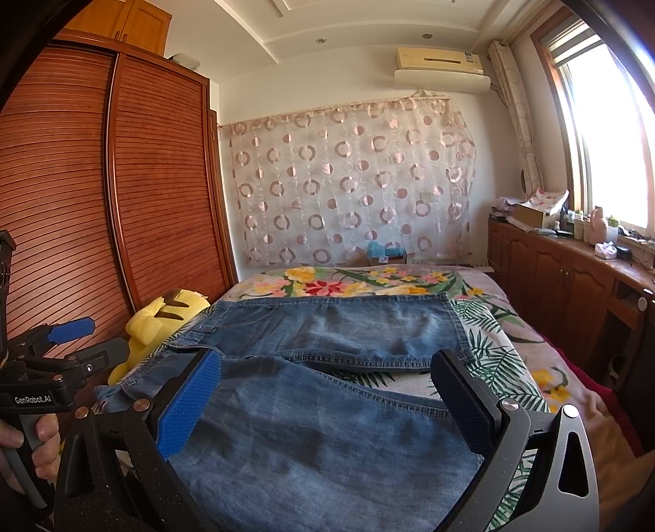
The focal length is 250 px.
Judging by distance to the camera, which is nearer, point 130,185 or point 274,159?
point 130,185

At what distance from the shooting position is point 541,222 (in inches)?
42.19

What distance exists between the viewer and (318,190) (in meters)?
1.671

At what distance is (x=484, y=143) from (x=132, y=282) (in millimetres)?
2170

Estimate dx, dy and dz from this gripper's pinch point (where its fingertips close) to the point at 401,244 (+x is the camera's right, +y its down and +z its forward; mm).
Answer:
(507, -265, 1526)

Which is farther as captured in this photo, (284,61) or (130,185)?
(284,61)

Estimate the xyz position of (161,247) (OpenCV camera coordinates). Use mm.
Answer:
(-763, -146, 1000)

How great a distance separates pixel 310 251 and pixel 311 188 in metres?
0.444

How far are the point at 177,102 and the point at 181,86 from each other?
0.128m

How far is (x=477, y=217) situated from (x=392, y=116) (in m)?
0.919

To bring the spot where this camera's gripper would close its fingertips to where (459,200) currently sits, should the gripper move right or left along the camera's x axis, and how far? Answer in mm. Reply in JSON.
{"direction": "right", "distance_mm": 908}

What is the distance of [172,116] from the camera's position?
97.3 cm

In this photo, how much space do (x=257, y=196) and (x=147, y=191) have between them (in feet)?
3.037

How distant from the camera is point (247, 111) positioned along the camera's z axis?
1.643 metres

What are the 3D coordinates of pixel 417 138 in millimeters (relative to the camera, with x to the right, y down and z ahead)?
(605, -925, 1428)

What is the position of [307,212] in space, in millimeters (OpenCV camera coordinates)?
(-126, -462, 1725)

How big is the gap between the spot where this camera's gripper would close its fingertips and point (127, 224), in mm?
1095

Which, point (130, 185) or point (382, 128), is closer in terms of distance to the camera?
point (130, 185)

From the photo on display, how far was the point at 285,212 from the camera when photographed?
1752 mm

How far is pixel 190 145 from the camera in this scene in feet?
3.773

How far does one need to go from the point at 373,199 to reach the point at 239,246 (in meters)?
1.051

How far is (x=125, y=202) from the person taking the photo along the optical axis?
779mm

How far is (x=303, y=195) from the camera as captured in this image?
66.86 inches

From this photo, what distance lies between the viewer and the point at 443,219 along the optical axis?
156.5 cm
